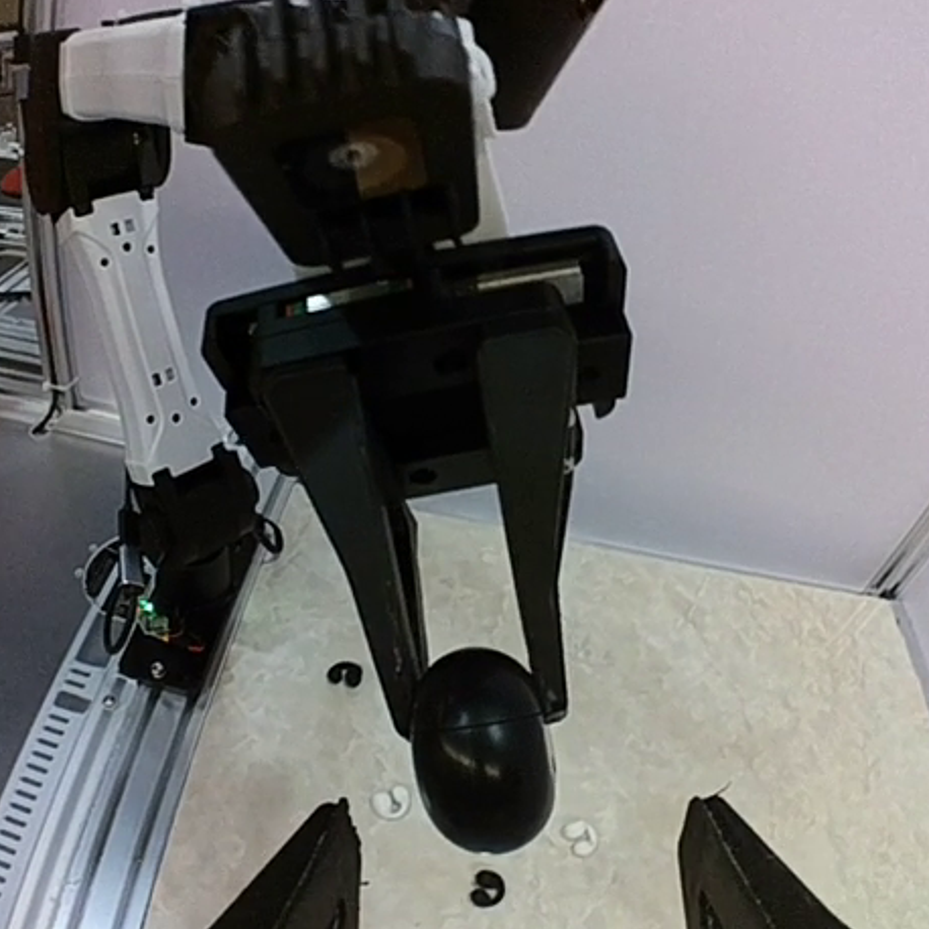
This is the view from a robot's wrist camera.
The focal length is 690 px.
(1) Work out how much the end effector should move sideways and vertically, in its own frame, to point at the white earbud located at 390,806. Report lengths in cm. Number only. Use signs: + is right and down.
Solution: -8.6, 31.2
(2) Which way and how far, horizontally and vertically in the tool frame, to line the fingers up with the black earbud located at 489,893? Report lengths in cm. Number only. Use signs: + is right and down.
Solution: -1.5, 34.4
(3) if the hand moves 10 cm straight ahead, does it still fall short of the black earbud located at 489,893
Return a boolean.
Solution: true
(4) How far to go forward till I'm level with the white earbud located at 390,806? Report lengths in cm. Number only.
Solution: 25.1
